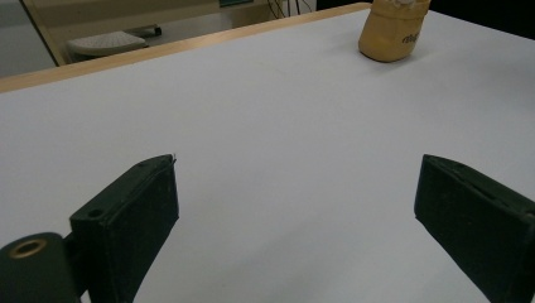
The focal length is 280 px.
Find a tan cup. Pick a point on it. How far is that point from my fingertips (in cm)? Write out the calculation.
Where the fingertips would meet: pixel (291, 169), depth ≈ 11.4 cm
Tan cup: pixel (393, 27), depth ≈ 36.2 cm
Forward = object depth − fingertip depth = 36.2 − 11.4 = 24.8 cm
Right of the fingertips ≈ 15.7 cm
Down from the fingertips ≈ -17.3 cm
Distance = √(forward² + right² + down²) = √(24.8² + 15.7² + (-17.3)²) = 34.1 cm
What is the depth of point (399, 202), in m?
0.21
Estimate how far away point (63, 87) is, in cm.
33.1
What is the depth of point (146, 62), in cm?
38.6
